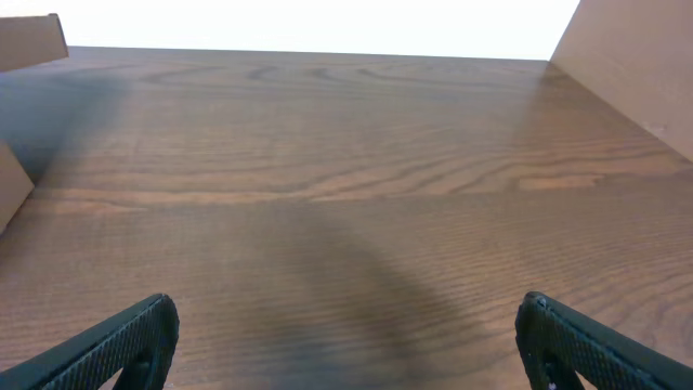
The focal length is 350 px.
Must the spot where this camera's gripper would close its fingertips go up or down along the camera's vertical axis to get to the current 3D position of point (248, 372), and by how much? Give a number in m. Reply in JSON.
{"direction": "down", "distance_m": 0.074}

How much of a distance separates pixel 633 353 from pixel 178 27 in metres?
0.616

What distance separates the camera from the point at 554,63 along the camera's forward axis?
0.659 metres

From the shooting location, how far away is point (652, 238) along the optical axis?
33.8 centimetres

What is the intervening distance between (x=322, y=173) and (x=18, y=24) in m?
0.277

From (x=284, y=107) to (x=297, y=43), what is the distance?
187mm

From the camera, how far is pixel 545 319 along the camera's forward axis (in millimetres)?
83

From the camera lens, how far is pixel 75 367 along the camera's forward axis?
6.1 cm

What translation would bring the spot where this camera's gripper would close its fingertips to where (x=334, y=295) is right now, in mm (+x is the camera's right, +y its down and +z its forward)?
(-7, 40, 164)

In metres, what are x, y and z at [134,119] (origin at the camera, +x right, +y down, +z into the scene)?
(-0.233, -0.082, 0.390)

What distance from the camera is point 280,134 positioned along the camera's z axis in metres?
0.397

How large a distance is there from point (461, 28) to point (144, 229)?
0.579 metres

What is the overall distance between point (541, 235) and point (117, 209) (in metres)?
0.378

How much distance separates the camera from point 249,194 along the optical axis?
0.324 metres

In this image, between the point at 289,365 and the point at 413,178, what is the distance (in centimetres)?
22.0

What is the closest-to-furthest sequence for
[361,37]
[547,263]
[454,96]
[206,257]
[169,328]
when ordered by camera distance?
[169,328]
[206,257]
[547,263]
[454,96]
[361,37]

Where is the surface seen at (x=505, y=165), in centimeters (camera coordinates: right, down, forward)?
(18.5, -3.2, 40.1)

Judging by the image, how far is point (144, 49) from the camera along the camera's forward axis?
0.520m

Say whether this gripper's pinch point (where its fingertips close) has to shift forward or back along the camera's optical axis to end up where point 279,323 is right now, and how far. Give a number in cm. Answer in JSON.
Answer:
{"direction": "forward", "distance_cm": 14.4}

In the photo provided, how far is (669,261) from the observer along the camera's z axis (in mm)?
319

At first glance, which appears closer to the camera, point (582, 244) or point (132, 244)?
point (132, 244)

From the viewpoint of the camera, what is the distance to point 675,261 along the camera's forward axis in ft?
1.048

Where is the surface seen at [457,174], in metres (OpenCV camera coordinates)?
(0.123, -0.020, 0.378)

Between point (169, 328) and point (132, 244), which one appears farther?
point (132, 244)

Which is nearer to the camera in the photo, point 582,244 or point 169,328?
point 169,328

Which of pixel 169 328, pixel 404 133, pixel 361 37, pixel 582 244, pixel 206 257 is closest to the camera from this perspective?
pixel 169 328

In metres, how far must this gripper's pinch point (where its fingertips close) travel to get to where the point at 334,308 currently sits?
0.163
